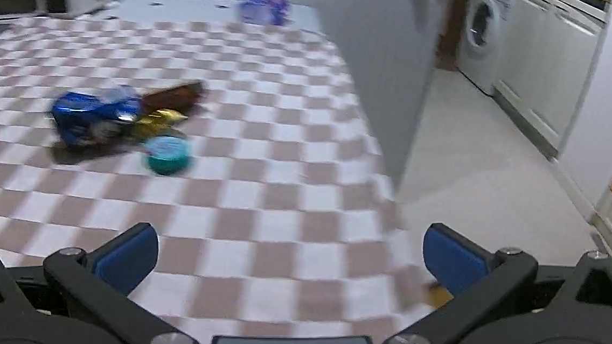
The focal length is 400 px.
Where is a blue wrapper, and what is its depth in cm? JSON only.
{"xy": [92, 115], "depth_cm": 38.8}
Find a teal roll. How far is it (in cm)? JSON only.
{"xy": [168, 154], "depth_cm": 39.6}
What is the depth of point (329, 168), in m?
0.431
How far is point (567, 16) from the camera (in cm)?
175.7
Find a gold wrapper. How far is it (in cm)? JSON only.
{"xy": [160, 121], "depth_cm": 43.8}
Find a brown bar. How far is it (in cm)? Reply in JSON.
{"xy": [179, 93], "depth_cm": 47.3}
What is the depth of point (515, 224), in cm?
149.7
